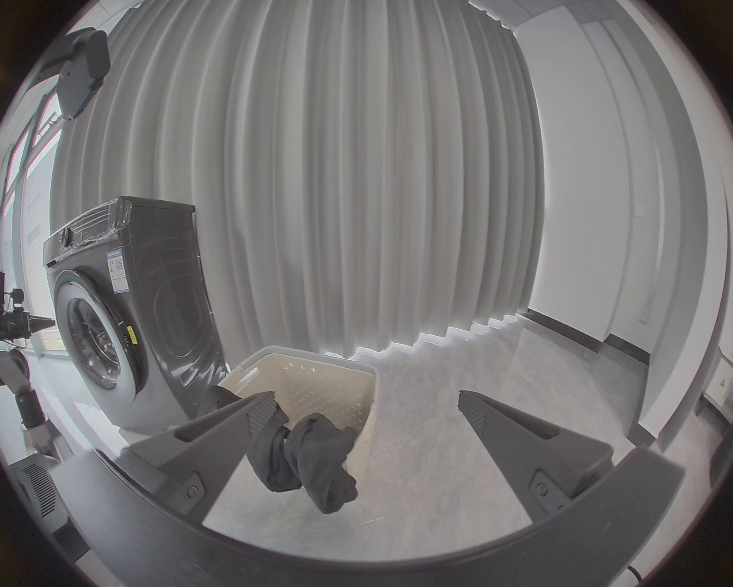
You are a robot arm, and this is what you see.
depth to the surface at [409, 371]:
97 cm
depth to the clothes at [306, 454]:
27 cm
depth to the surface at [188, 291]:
58 cm
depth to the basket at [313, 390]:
59 cm
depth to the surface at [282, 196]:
76 cm
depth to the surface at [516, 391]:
76 cm
